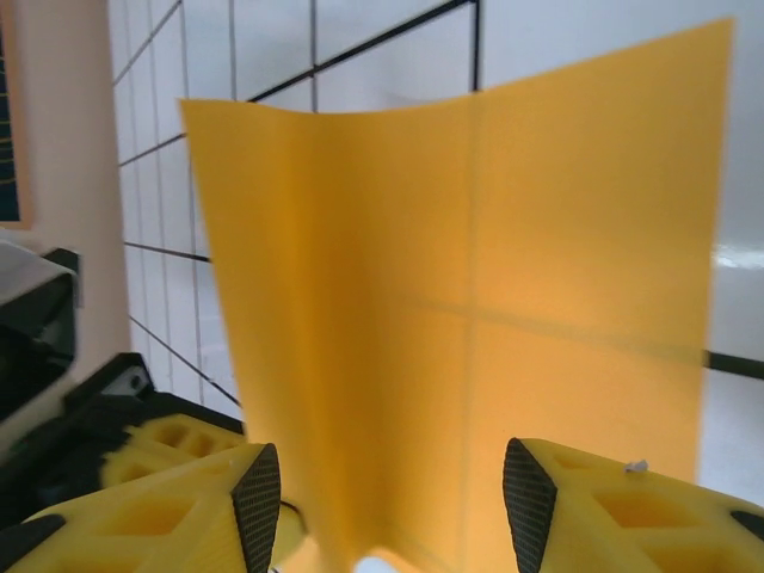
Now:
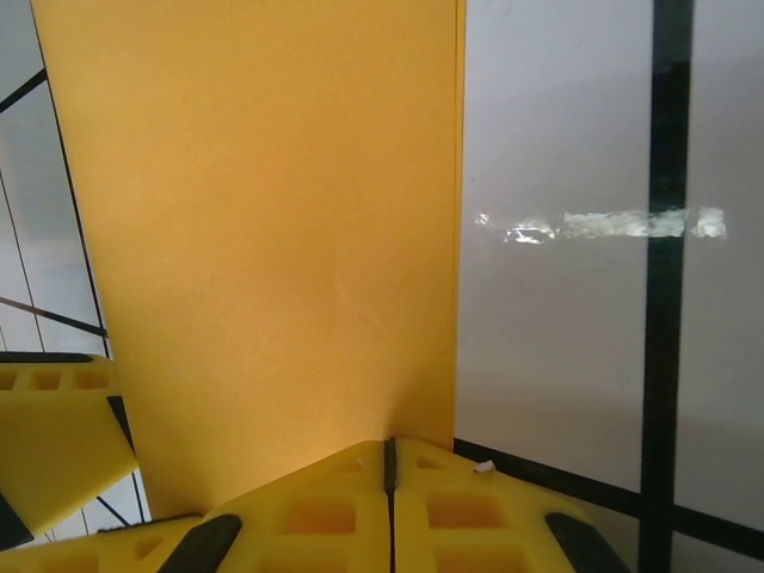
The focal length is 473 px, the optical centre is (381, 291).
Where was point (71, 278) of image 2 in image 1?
hidden
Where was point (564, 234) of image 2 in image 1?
out of view
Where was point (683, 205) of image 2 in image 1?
out of view
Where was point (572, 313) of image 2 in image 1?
out of view
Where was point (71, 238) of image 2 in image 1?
hidden
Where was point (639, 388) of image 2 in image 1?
out of view
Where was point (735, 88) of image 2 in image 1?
out of view
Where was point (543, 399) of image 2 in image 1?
out of view
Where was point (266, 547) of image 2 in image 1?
on the gripper
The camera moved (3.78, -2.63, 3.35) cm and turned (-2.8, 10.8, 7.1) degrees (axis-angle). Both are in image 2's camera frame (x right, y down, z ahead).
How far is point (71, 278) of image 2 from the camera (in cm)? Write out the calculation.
Same point in image 1: hidden, so can't triangulate
Estimated depth ≈ 20.4 cm
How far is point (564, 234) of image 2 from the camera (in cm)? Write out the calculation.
Same point in image 1: out of view, so can't triangulate
Estimated depth ≈ 6.4 cm
